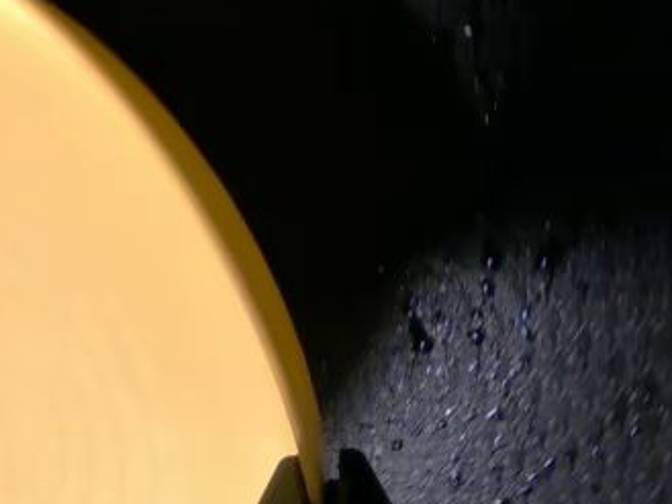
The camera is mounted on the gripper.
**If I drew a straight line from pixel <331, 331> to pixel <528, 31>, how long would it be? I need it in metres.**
0.064

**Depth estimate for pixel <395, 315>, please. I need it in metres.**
0.124

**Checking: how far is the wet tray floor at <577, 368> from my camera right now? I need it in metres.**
0.120

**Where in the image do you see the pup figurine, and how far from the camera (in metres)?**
Pup figurine not visible.

